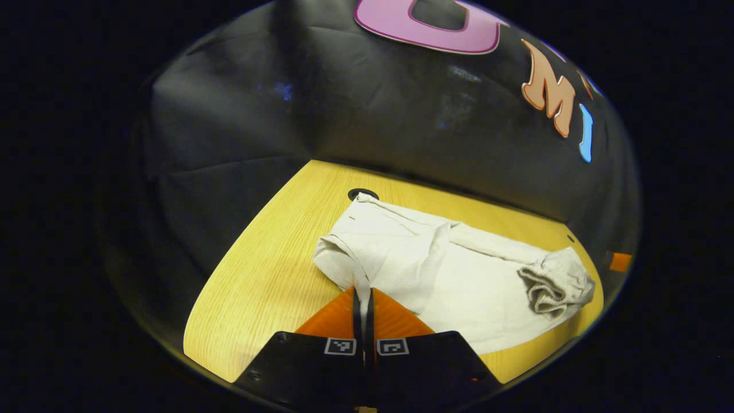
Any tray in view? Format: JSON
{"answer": false}
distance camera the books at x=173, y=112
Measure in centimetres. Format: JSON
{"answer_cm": null}
depth from camera for the yellow wooden table at x=257, y=275
Measure in centimetres. Format: JSON
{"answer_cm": 10.1}
